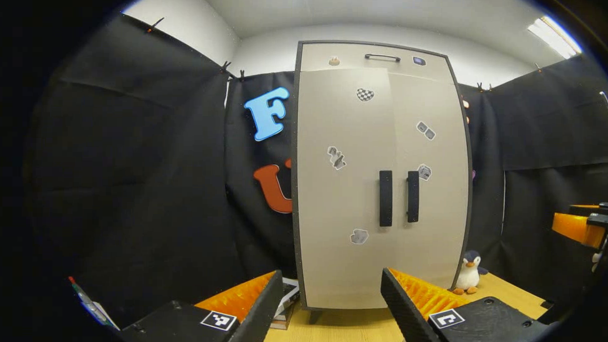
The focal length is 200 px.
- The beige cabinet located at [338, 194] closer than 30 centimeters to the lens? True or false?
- False.
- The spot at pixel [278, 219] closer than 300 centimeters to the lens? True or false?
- True.
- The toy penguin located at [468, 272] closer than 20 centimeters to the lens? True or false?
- False.
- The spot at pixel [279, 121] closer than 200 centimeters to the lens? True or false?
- True.
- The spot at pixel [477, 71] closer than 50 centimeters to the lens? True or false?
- False.
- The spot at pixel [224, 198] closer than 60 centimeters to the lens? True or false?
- False.
